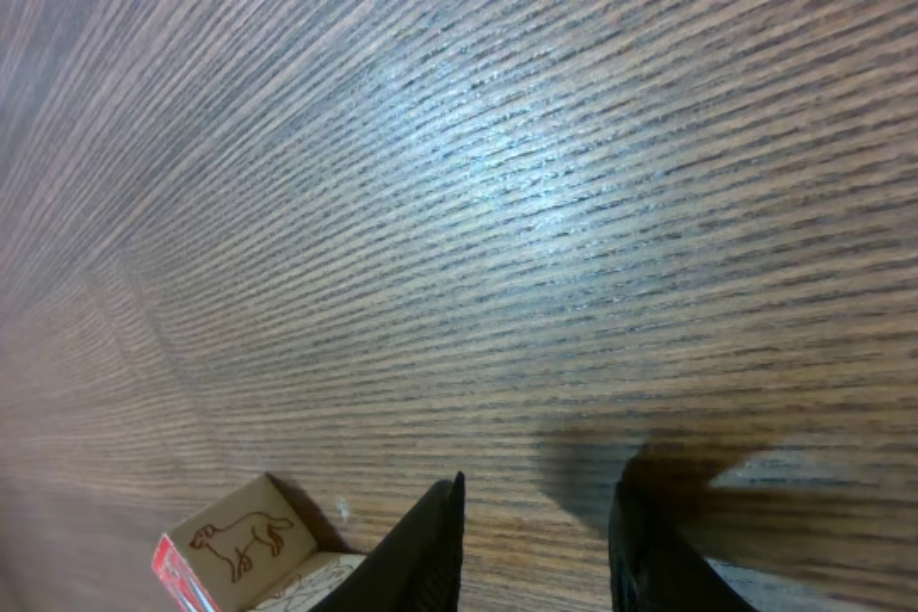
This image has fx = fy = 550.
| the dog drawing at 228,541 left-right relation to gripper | left |
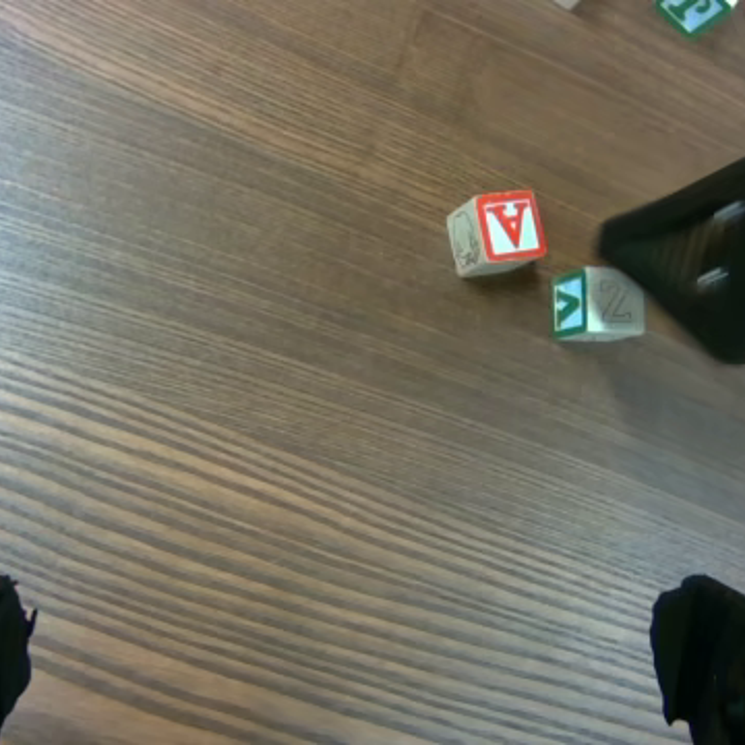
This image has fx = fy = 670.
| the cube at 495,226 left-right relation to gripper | right |
